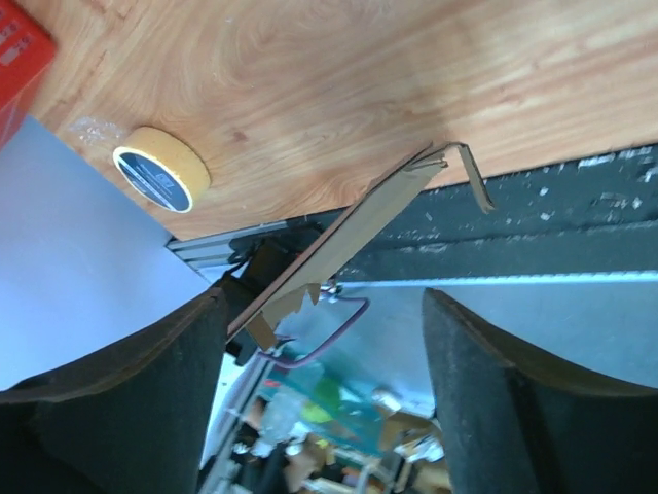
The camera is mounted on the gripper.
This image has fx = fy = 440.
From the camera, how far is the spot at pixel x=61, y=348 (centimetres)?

Around 66.1 cm.

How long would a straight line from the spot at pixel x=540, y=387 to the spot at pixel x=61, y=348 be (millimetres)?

Around 750 mm.

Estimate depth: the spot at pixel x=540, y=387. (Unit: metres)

Around 0.065 m.

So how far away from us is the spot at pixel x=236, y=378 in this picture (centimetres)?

Around 84.5 cm.

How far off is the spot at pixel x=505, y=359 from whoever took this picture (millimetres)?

Around 84 mm.

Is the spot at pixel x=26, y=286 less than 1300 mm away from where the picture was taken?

Yes.

